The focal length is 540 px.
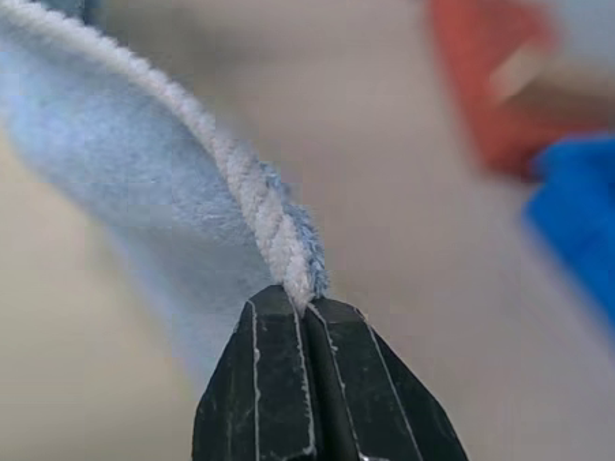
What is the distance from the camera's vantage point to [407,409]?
6.6 centimetres

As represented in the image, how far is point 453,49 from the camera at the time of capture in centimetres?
47.0

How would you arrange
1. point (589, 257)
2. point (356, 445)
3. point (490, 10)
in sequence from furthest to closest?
point (490, 10)
point (589, 257)
point (356, 445)

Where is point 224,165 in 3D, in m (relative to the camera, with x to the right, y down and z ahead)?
(-0.015, -0.012, 0.099)

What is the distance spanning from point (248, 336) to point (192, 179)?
50 mm

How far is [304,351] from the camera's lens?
7.2 cm

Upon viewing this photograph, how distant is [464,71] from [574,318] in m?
0.211

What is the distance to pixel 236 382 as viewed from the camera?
0.067 metres

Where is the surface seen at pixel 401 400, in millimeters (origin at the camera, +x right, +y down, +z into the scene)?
(11, 21, 67)

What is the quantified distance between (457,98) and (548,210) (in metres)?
0.127

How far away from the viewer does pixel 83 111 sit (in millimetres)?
121

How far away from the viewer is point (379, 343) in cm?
7.5

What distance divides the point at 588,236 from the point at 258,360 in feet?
1.087

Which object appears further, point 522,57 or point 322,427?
point 522,57

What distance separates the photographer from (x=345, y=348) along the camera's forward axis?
7.2cm

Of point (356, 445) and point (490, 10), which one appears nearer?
point (356, 445)

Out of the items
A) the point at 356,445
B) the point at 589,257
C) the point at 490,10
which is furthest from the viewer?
the point at 490,10

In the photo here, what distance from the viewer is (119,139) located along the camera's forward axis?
0.119 meters

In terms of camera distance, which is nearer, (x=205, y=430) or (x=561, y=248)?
(x=205, y=430)

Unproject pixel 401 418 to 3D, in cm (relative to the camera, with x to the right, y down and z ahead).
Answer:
(1.1, 2.2, 6.4)

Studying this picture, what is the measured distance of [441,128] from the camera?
1.409 ft
